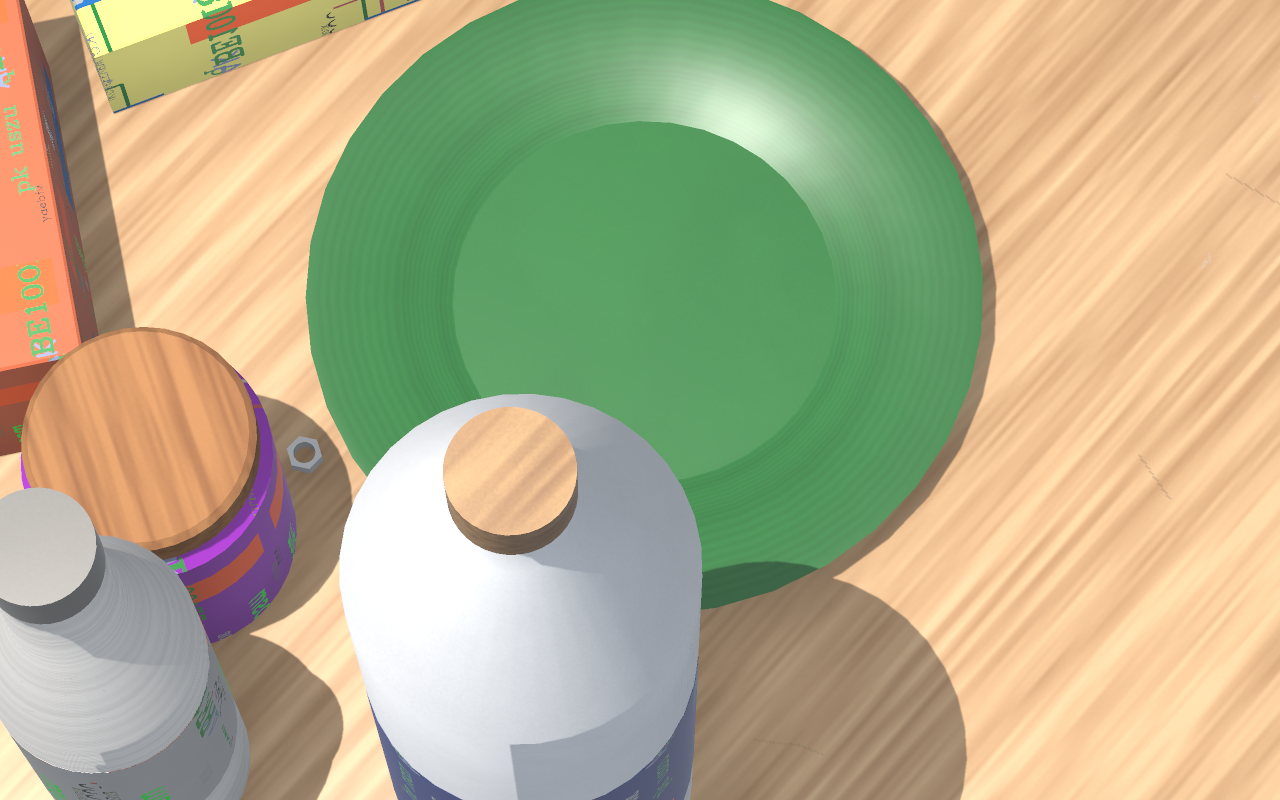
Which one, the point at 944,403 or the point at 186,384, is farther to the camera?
the point at 944,403

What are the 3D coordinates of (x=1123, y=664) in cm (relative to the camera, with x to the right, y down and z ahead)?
(14.6, 8.0, 117.3)

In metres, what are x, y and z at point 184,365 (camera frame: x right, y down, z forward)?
(-0.128, -0.010, 1.093)

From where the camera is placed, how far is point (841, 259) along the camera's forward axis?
1.21m

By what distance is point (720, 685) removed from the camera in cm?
117.2

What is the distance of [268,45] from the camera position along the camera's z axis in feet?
4.03

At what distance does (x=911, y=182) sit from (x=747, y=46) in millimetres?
68

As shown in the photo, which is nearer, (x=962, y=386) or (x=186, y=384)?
(x=186, y=384)

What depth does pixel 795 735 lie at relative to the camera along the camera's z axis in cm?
116.7

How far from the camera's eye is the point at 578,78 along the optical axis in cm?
122.3

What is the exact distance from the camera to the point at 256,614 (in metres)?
1.17

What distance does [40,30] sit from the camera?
1.24m

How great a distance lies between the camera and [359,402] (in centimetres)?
118.5

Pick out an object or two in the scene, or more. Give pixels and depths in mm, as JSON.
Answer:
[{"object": "bottle", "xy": [108, 664], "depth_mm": 997}, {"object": "plate", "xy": [662, 261], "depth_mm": 1210}]

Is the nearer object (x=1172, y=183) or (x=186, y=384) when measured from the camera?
(x=186, y=384)

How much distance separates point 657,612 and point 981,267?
306 millimetres

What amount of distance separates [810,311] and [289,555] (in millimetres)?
178

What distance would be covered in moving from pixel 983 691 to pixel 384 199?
239mm
